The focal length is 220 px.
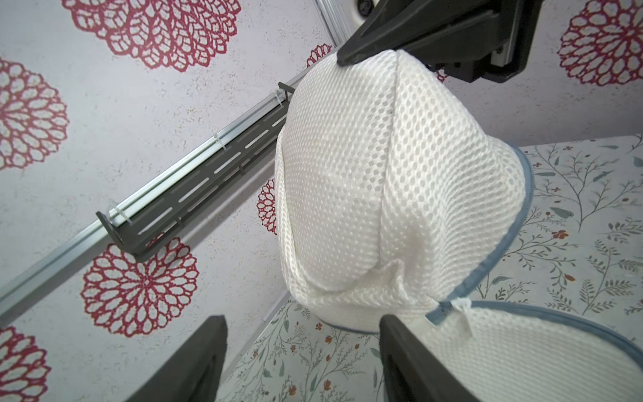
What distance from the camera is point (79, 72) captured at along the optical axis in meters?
0.408

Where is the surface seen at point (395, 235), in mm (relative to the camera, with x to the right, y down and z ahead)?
(43, 16, 108)

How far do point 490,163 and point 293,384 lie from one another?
0.475 m

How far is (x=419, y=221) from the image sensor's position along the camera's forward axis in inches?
4.00

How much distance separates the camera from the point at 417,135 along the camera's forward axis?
10.3 cm

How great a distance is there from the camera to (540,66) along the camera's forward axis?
0.488m

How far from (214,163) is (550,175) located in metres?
0.717

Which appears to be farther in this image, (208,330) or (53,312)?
(53,312)

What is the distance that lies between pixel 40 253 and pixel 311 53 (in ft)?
2.462

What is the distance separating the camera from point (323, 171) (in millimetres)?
129

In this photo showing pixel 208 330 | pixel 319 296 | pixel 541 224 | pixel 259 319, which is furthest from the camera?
pixel 259 319

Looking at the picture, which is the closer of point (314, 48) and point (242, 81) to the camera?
point (242, 81)

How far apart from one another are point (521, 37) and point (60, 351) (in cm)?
75.3

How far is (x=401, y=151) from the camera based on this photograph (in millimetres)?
102

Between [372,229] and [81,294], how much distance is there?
596 millimetres

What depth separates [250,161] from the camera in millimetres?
497

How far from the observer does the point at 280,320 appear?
55.6cm

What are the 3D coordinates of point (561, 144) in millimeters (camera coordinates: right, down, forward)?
(599, -119, 527)

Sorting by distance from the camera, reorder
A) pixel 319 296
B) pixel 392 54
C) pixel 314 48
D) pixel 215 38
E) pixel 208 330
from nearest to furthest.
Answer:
pixel 208 330, pixel 392 54, pixel 319 296, pixel 215 38, pixel 314 48

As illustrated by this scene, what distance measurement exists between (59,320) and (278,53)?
2.403 feet

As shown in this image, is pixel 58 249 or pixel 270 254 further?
pixel 270 254

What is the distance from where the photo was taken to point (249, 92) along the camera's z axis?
0.579 meters

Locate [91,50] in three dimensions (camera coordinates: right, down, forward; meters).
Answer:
(-0.394, -0.258, 0.414)
